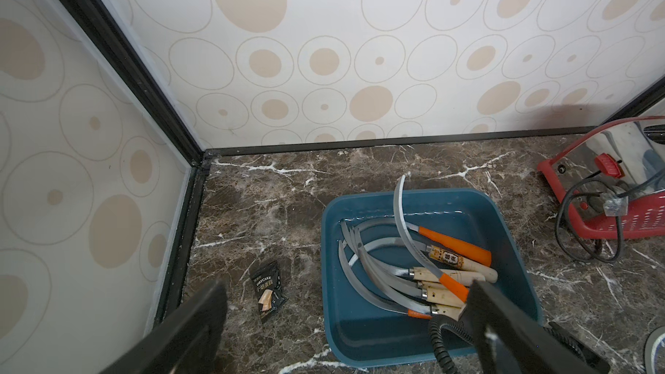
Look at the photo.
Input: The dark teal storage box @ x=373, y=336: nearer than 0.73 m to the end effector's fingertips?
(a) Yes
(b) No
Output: (a)
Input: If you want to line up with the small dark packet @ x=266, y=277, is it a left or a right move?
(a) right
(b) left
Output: (b)
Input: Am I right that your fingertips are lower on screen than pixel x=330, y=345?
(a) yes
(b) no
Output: (b)
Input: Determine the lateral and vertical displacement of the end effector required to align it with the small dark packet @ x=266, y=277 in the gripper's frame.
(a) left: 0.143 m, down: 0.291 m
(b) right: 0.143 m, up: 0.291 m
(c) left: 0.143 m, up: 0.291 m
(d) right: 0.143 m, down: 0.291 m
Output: (a)
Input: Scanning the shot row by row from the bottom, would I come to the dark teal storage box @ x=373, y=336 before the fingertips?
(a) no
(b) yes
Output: (b)
